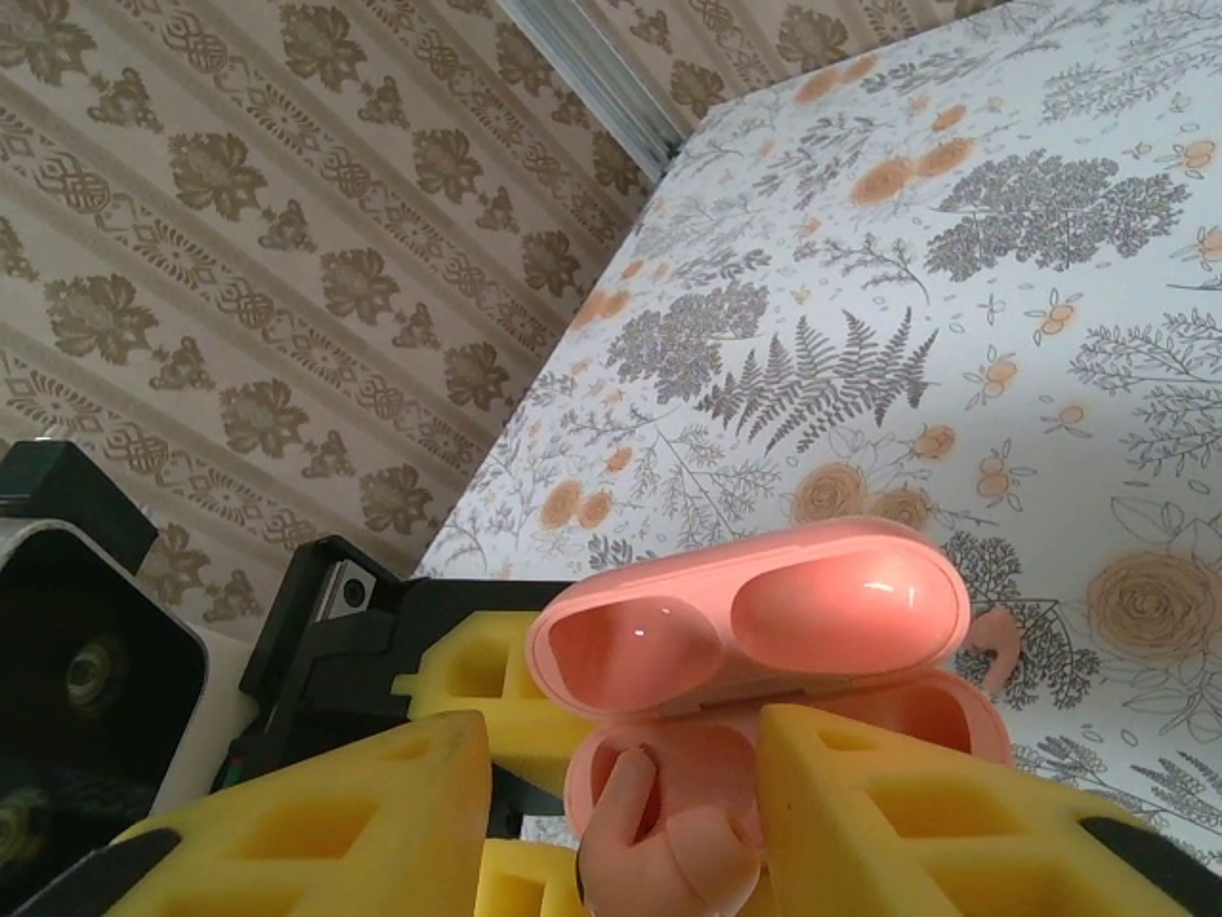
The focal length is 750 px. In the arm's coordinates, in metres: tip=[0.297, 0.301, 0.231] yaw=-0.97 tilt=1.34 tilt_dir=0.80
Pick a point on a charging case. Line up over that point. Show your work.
Charging case: pixel (833, 616)
Spot straight below the gripper: (688, 775)
Error right in the picture ≈ 0.027 m
Error up in the picture ≈ 0.013 m
Picture right, in the arm's axes = (cos(yaw), sin(yaw)) = (cos(-0.97), sin(-0.97)) = (0.565, -0.825)
Picture up, in the arm's axes = (-sin(yaw), cos(yaw)) = (0.825, 0.565)
Move = error right * picture right + error up * picture up = 0.027 * (0.565, -0.825) + 0.013 * (0.825, 0.565) = (0.026, -0.015) m
Goal = tip + move = (0.297, 0.301) + (0.026, -0.015) = (0.323, 0.286) m
Length of the move = sqrt(0.026^2 + (-0.015)^2) = 0.030 m
Lined up before the move (within 0.02 m)? 0.030 >= 0.02, so no
